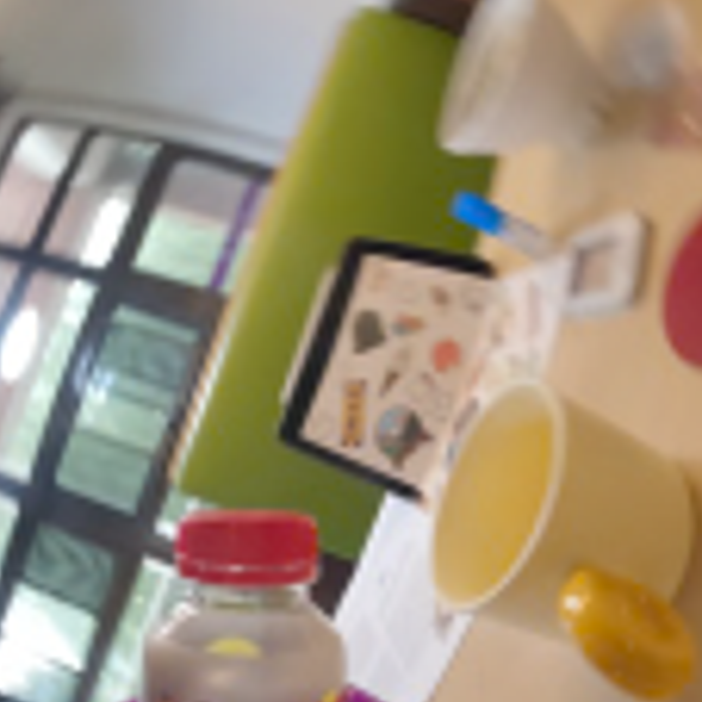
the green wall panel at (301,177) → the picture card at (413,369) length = 71.9 cm
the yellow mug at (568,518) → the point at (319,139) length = 111.3 cm
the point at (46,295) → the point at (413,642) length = 302.3 cm
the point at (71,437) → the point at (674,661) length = 305.5 cm
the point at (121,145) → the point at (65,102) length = 46.2 cm
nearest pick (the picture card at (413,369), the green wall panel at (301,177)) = the picture card
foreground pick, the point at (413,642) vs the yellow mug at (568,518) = the yellow mug at (568,518)
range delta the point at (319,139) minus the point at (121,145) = -180.0 cm
